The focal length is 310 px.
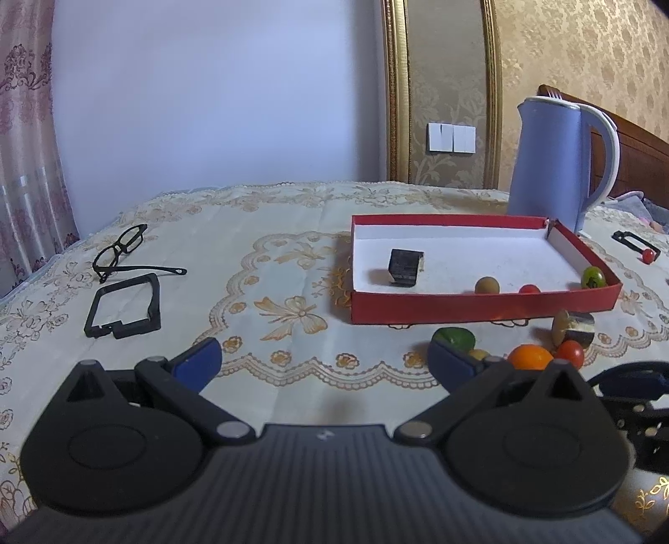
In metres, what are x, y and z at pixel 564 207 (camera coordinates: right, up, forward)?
(0.384, 0.092, 0.387)

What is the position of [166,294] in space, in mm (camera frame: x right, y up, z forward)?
(-184, -34, 326)

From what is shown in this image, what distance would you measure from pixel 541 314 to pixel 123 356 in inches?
15.65

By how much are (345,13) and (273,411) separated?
1071 mm

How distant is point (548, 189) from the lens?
39.2 cm

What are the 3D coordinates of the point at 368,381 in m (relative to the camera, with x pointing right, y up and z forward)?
(0.031, -0.084, 0.214)

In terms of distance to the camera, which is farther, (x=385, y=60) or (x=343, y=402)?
(x=385, y=60)

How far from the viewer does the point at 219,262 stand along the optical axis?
15.26 inches

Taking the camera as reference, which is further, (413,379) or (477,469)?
(413,379)

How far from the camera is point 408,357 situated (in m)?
0.23

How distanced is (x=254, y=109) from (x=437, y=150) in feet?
1.95

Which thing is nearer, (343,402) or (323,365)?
(343,402)

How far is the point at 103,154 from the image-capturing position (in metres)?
0.88

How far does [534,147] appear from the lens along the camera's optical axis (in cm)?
39.2

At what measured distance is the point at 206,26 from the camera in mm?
738

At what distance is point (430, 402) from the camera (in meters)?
0.19

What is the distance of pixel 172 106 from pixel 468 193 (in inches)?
36.57

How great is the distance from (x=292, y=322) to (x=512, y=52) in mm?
1205

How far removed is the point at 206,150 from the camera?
0.93 meters

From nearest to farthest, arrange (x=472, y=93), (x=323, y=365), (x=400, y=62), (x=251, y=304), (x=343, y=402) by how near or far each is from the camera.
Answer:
(x=343, y=402)
(x=323, y=365)
(x=251, y=304)
(x=400, y=62)
(x=472, y=93)

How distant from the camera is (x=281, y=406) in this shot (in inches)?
7.65

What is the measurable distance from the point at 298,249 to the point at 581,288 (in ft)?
1.22

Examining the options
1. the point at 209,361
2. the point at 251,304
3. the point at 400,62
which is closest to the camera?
the point at 209,361
